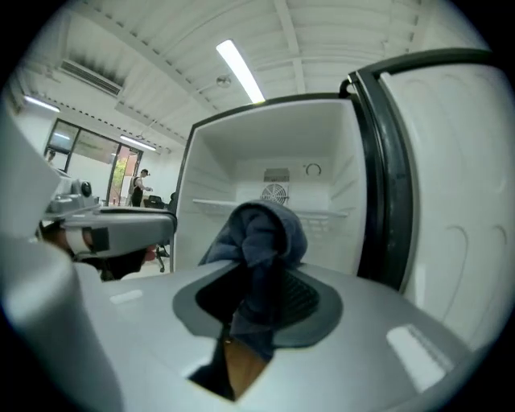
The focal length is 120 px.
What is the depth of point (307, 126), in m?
0.24
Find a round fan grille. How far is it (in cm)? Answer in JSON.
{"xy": [274, 192], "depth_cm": 38.7}
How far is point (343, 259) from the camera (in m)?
0.17
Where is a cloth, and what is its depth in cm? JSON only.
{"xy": [261, 235], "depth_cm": 9.7}
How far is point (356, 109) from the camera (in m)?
0.14
